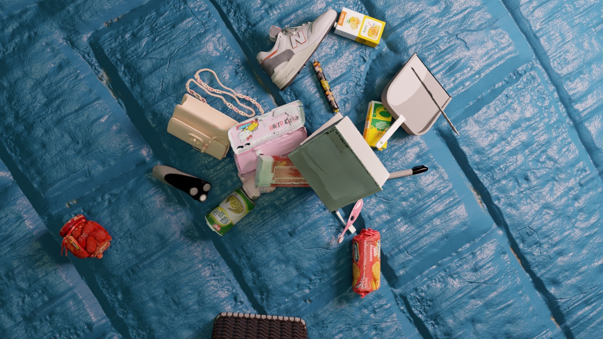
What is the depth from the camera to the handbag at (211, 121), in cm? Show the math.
Opposite edges: (199, 70), (263, 114)
Real size across the line of sight ≈ 19.7 cm
Apparent size = √((263 − 199)² + (114 − 70)²) = 78 px
Focal length ≈ 430 px
Distance from the camera = focal length × real size ÷ apparent size = 430 × 19.7 ÷ 78 = 108.6 cm
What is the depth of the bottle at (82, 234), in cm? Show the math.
Opposite edges: (59, 235), (110, 235)
Real size across the line of sight ≈ 12.5 cm
Apparent size = 110 − 59 = 51 px
Distance from the camera = focal length × real size ÷ apparent size = 430 × 12.5 ÷ 51 = 105.4 cm
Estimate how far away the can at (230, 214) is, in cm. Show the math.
Opposite edges: (210, 228), (247, 196)
Real size across the line of sight ≈ 12.6 cm
Apparent size = √((247 − 210)² + (228 − 196)²) = 49 px
Distance from the camera = focal length × real size ÷ apparent size = 430 × 12.6 ÷ 49 = 110.6 cm
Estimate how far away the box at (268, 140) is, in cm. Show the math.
Opposite edges: (233, 154), (304, 123)
Real size across the line of sight ≈ 19.3 cm
Apparent size = √((304 − 233)² + (154 − 123)²) = 77 px
Distance from the camera = focal length × real size ÷ apparent size = 430 × 19.3 ÷ 77 = 107.8 cm
